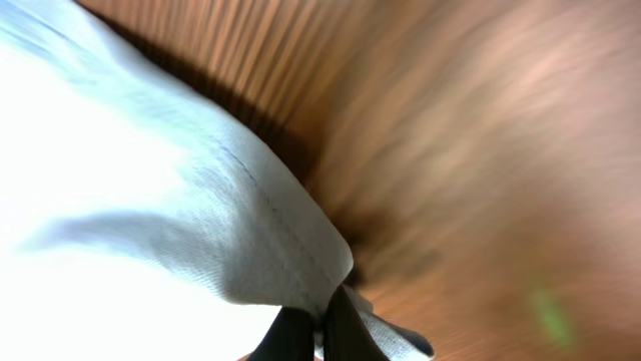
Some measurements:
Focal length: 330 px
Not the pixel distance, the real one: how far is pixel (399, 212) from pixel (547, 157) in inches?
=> 1.8 in.
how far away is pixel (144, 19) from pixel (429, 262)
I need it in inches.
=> 4.8 in.
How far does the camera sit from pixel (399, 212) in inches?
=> 4.3 in.
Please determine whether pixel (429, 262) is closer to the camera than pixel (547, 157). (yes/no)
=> No.
